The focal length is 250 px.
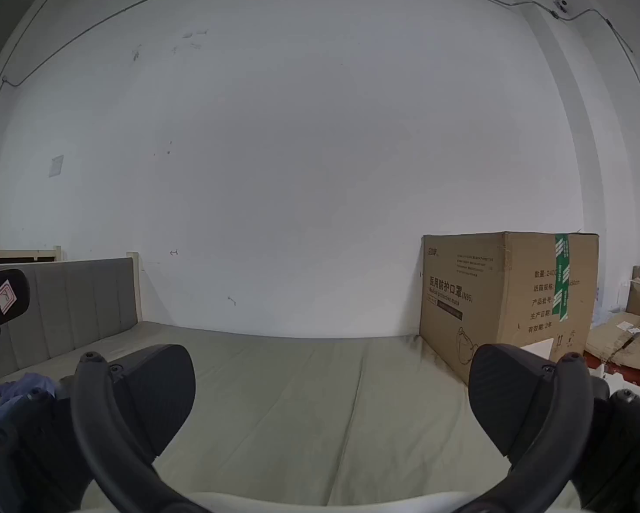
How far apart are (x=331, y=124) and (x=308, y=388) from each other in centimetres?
114.2

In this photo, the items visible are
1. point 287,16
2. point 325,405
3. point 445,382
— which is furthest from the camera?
point 287,16

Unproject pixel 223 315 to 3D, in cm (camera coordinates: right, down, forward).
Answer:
(-48.5, 30.3, 117.0)

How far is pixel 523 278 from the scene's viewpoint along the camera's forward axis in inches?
20.91

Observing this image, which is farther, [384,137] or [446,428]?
[384,137]

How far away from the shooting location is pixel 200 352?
0.904m

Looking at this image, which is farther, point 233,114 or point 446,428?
point 233,114

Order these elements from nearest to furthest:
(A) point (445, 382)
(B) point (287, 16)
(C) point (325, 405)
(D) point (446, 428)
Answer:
(D) point (446, 428) < (C) point (325, 405) < (A) point (445, 382) < (B) point (287, 16)

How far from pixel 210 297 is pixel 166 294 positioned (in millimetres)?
274

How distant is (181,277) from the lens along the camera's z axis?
1.163 m

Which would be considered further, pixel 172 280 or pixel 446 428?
pixel 172 280

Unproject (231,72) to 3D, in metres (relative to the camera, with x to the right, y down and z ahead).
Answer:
(-0.525, -1.035, 1.096)

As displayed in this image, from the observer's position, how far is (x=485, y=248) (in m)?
0.628

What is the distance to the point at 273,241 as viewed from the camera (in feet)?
3.768

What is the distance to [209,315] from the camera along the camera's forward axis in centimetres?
117.1

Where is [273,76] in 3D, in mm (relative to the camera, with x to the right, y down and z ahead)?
(-267, -972, 1096)

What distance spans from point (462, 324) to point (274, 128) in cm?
119.8

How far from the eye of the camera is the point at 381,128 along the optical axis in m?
1.107

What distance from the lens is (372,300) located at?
1159mm

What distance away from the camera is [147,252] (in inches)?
45.56

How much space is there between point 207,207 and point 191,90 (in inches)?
29.34

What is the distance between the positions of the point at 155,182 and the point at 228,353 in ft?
3.213

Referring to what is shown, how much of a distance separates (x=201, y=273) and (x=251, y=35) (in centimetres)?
144.7
